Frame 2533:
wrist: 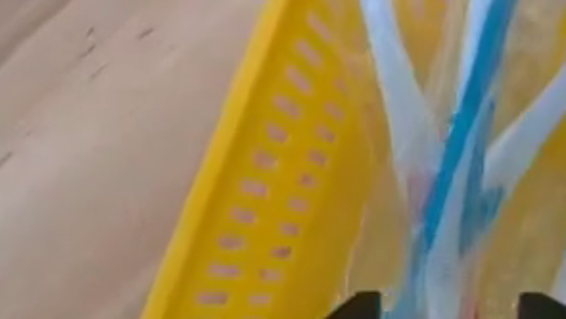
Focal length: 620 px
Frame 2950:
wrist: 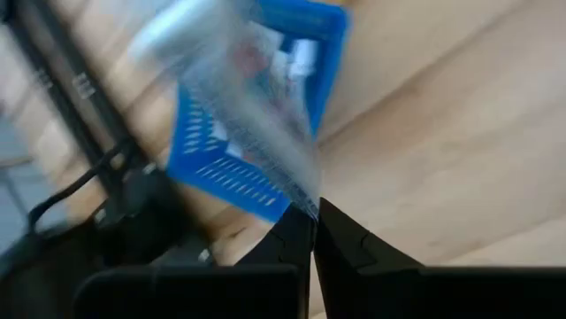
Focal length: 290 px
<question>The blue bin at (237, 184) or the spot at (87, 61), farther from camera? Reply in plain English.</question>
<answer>The spot at (87, 61) is further.</answer>
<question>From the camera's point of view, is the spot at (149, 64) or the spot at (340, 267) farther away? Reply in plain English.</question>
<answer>The farther one is the spot at (149, 64).</answer>
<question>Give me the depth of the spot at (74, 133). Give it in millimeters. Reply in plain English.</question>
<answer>344mm or so.</answer>
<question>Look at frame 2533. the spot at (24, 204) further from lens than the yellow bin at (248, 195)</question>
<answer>yes</answer>
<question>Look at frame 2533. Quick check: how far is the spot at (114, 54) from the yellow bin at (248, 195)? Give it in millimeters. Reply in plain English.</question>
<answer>Around 93mm.</answer>
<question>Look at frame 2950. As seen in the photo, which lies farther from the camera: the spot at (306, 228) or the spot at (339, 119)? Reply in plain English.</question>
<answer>The spot at (339, 119) is further.</answer>
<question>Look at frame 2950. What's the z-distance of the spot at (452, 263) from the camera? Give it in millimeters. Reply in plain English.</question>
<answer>228mm.</answer>
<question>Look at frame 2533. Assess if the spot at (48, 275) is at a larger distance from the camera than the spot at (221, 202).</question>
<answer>yes</answer>
